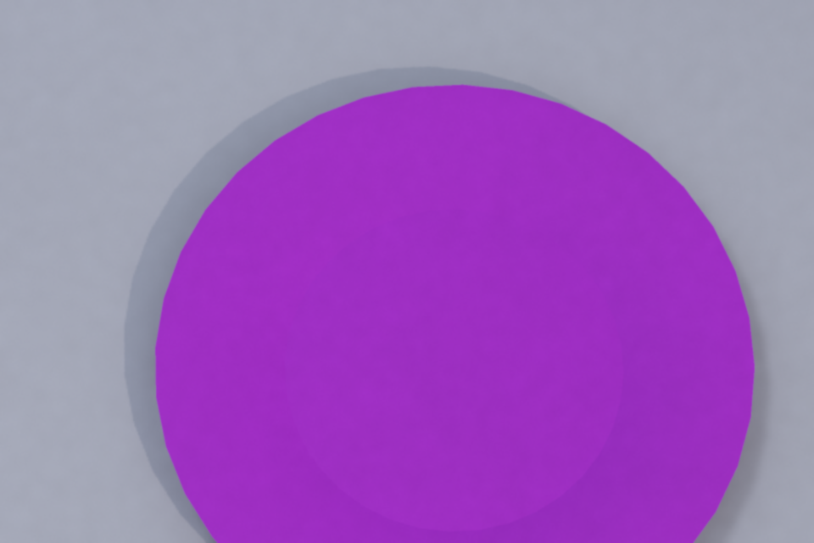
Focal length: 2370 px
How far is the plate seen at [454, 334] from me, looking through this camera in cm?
84.3
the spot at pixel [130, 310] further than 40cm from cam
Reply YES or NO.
YES
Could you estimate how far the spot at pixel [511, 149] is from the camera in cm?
86.0
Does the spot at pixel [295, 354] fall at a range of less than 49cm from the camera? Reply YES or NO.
NO
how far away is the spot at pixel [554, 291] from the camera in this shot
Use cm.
84.9
